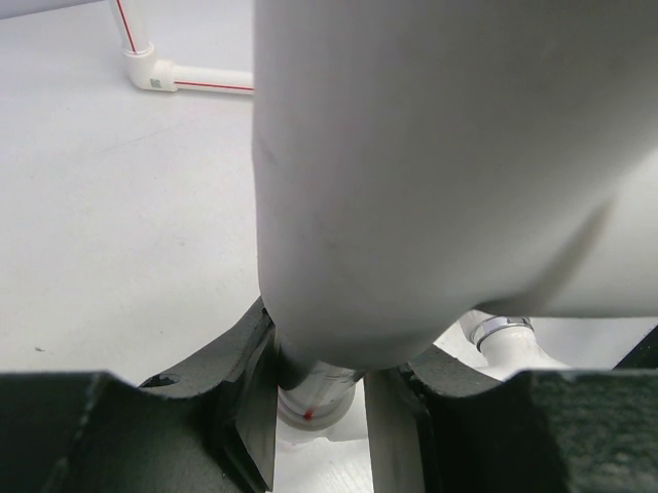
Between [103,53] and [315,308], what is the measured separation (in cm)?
50.6

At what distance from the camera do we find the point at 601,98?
4.2 centimetres

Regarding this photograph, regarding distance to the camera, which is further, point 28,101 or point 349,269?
point 28,101

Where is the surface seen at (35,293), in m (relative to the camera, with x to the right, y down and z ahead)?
(-0.242, 0.028, 0.334)

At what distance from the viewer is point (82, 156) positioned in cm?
39.1

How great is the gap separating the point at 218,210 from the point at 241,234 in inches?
1.35

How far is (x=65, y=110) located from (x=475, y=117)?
484 mm

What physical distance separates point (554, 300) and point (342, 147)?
40 mm

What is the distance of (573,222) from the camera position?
53 millimetres

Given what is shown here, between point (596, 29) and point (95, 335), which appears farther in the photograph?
point (95, 335)

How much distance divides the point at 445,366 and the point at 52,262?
37.0cm

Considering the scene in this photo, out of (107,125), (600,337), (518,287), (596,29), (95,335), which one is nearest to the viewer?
(596,29)

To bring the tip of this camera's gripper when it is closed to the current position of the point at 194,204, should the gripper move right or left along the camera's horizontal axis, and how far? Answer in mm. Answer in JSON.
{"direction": "left", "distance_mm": 124}

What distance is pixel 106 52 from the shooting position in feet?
1.468

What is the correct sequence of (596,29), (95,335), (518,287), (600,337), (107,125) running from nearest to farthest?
(596,29)
(518,287)
(95,335)
(600,337)
(107,125)

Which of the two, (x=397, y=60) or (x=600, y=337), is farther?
(x=600, y=337)

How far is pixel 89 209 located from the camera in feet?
1.213

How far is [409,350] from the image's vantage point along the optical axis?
0.080 m

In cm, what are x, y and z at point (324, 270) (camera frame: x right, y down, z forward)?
(-0.1, 0.2, 6.6)

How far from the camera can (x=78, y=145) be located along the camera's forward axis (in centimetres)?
39.6

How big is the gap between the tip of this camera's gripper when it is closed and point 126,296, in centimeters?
25.3

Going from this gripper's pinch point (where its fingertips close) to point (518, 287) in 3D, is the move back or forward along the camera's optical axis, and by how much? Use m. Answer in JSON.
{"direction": "back", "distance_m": 0.088}

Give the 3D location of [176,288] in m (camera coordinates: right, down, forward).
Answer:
(-0.129, 0.025, 0.346)

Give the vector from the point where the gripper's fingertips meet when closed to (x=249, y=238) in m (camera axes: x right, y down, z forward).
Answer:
(-0.070, -0.036, 0.222)

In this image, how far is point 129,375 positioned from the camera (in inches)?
12.37

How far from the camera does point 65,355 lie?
0.316 metres

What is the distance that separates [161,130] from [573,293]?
0.430m
